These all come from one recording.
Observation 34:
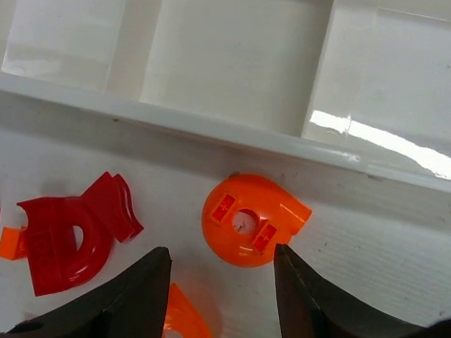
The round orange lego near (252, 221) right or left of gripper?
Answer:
right
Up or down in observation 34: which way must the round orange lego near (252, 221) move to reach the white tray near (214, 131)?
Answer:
up
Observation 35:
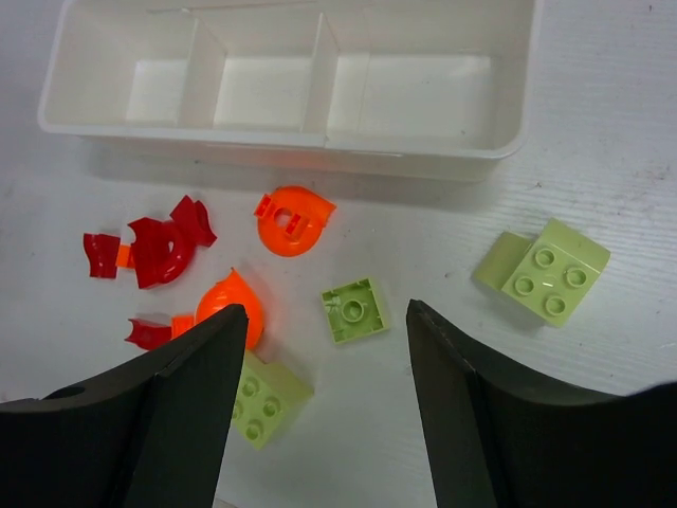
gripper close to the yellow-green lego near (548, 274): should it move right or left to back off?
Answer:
left
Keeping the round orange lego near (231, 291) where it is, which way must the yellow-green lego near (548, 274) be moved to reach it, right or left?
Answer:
left
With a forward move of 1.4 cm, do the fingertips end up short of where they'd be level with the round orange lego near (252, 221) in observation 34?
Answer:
yes
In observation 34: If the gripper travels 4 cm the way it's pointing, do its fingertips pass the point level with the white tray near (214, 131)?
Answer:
yes
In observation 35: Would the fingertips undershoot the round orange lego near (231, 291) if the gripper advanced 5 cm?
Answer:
yes
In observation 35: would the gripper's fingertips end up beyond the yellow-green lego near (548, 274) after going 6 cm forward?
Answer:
yes
